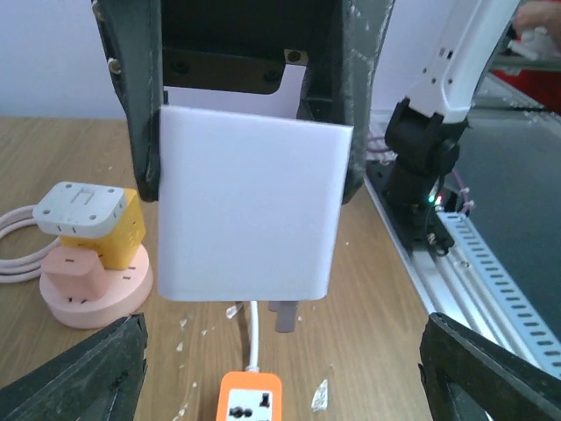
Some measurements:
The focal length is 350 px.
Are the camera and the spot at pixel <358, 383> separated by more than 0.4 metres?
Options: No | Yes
No
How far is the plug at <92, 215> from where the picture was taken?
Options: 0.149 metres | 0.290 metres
0.290 metres
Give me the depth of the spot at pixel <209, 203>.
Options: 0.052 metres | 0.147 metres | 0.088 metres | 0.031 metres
0.088 metres
